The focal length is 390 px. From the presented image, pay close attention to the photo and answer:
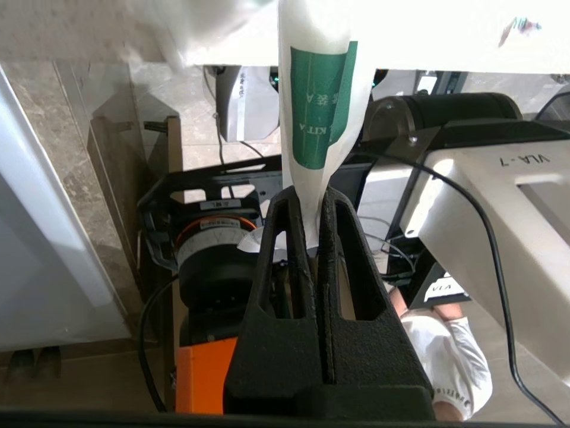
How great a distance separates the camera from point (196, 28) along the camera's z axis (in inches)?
8.18

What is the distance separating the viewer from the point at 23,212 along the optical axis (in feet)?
2.456

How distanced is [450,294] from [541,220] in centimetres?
23.7

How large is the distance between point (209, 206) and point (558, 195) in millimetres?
370

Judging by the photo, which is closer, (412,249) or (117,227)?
(412,249)

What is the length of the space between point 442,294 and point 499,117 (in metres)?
0.255

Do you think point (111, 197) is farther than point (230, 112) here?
No

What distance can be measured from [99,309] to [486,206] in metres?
0.988

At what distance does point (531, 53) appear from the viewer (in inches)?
10.73

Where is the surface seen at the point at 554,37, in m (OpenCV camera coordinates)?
(0.182, -0.119, 0.265)

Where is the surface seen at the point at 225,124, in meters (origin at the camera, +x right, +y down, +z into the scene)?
(-0.171, -0.255, 1.105)

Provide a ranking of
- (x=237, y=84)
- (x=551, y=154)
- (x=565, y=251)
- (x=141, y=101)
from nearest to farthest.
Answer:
(x=565, y=251), (x=551, y=154), (x=237, y=84), (x=141, y=101)

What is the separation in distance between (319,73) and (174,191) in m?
0.308

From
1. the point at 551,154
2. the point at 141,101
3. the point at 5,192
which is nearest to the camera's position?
the point at 551,154

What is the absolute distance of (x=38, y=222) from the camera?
0.682 m

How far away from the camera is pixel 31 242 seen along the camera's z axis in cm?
83.0

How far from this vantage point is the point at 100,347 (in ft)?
3.942

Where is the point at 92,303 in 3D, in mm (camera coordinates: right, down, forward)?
(-501, 233, 986)

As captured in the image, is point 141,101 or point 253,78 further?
point 141,101

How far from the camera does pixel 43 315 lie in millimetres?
1052

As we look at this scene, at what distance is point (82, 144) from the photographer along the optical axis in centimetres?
59.4

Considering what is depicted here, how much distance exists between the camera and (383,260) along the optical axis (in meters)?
0.523

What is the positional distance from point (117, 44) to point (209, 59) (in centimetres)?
5.0
